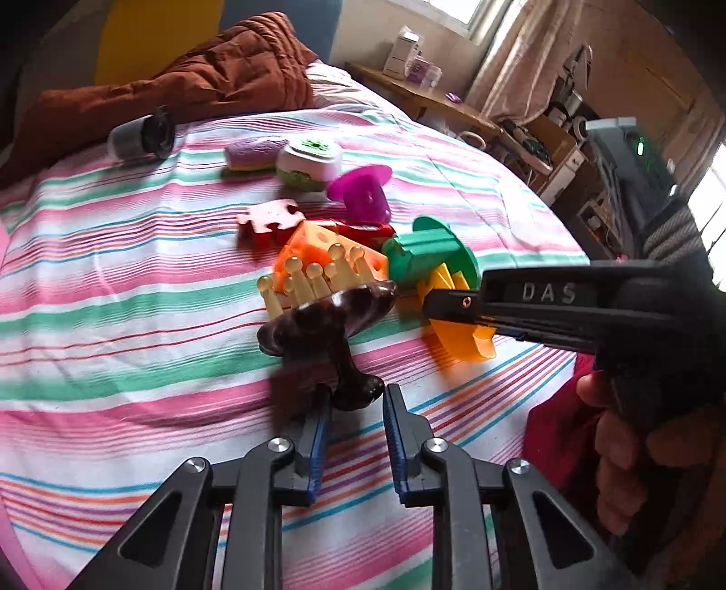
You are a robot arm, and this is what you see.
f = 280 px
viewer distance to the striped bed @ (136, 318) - 4.6 in.
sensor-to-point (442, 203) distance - 11.3 in.
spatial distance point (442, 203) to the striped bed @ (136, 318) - 11.9 in.
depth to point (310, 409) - 3.8 in.
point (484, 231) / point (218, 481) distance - 12.6 in.
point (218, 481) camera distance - 2.4 in.
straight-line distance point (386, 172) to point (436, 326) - 5.2 in.
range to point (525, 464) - 2.5 in.
